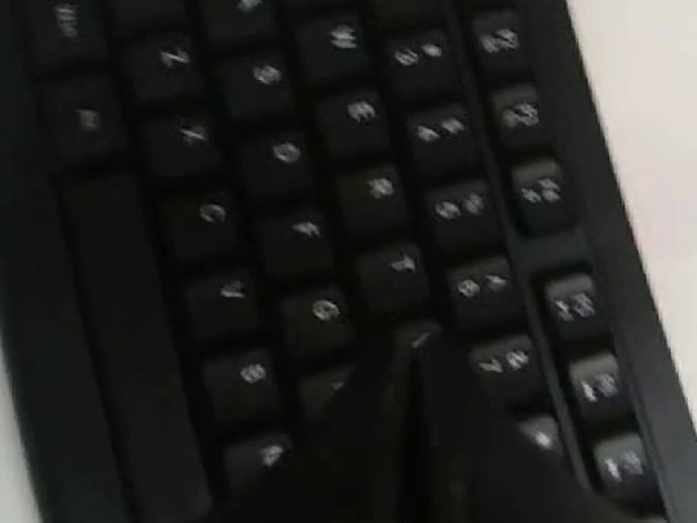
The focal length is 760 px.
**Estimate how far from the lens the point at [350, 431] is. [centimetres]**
It's 8.6 cm away.

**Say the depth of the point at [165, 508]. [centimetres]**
Close to 17.0 cm.

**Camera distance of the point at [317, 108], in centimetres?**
I'd estimate 17.3 cm.

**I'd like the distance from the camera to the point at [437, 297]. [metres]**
It's 0.172 m away.

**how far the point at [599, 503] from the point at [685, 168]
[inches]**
~5.8 in

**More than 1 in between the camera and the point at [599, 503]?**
yes

